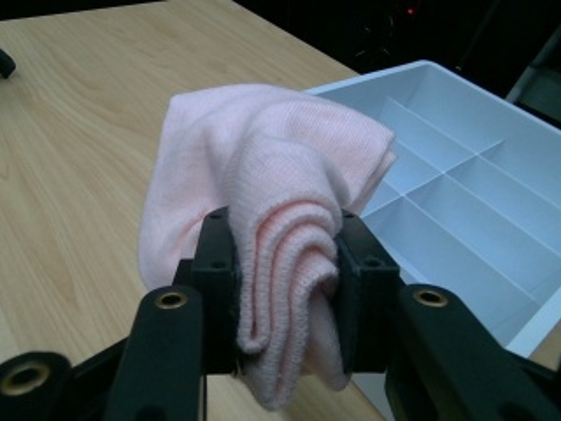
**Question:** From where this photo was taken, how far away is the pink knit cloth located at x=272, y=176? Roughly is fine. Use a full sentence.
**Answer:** In camera coordinates, the pink knit cloth located at x=272, y=176 has a depth of 3 inches.

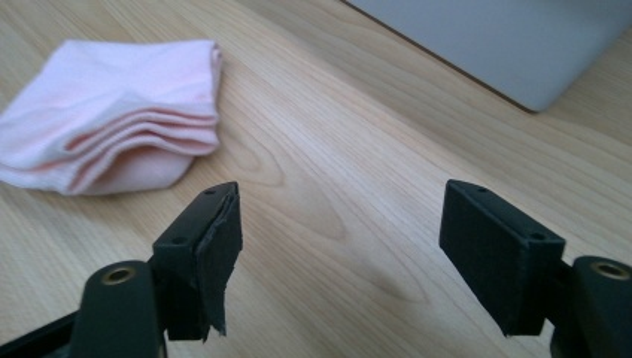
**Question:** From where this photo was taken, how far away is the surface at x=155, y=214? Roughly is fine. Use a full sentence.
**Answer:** In camera coordinates, the surface at x=155, y=214 has a depth of 5 inches.

